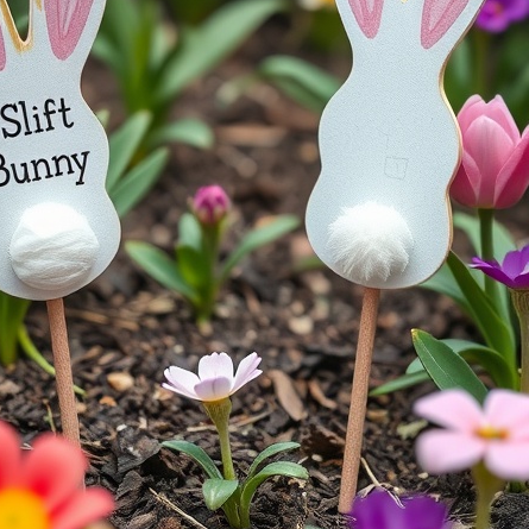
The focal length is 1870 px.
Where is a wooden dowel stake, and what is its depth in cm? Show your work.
Location: (359, 398)
Opposite edges: (344, 512), (371, 289)
Apparent span = sqrt((371 - 344)^2 + (512 - 289)^2) = 225 px
Actual span ≈ 10.0 cm
Distance from the camera = focal length * actual span / apparent span = 1870 * 10.0 / 225 = 83.1 cm
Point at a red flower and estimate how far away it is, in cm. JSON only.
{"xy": [10, 503], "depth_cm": 69.4}
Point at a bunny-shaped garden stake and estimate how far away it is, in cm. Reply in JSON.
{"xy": [394, 98], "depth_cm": 81.4}
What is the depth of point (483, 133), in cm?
82.3
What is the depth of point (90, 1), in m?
0.808
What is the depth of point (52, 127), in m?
0.811
